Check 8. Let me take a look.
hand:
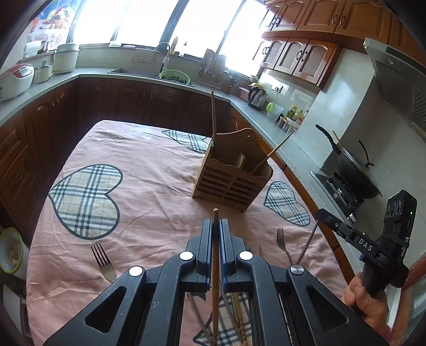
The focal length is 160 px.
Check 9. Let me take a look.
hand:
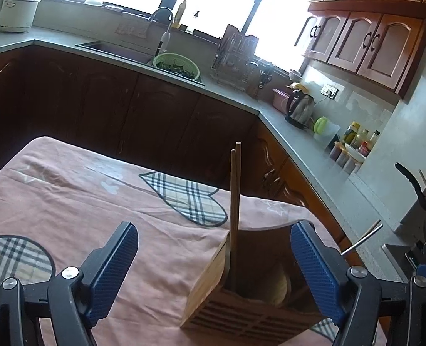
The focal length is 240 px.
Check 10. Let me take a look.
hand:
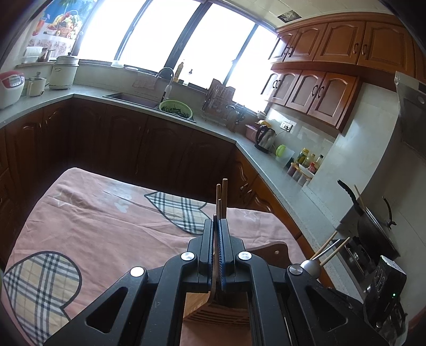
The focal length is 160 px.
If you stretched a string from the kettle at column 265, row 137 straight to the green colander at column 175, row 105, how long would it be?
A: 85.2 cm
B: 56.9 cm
A
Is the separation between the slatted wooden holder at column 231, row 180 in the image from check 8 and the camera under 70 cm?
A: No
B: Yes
B
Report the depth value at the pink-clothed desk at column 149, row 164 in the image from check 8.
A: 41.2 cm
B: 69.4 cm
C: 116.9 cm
A
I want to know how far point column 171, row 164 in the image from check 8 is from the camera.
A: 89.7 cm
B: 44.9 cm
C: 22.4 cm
B
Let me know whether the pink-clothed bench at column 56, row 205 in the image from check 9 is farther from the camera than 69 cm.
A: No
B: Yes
A
